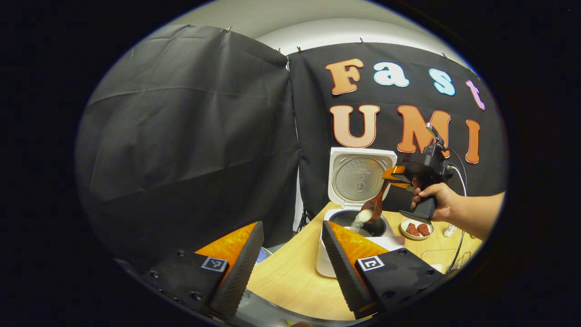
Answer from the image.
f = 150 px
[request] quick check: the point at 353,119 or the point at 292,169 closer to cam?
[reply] The point at 353,119.
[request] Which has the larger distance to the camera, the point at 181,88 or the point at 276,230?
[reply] The point at 276,230 is more distant.
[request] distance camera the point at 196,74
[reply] Estimated at 40.3cm.
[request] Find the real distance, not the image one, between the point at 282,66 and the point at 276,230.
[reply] It's about 151.2cm.
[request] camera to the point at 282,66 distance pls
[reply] About 92.7cm from the camera.
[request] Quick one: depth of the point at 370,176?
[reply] About 43.5cm.
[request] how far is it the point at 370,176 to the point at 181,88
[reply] Roughly 80.0cm.
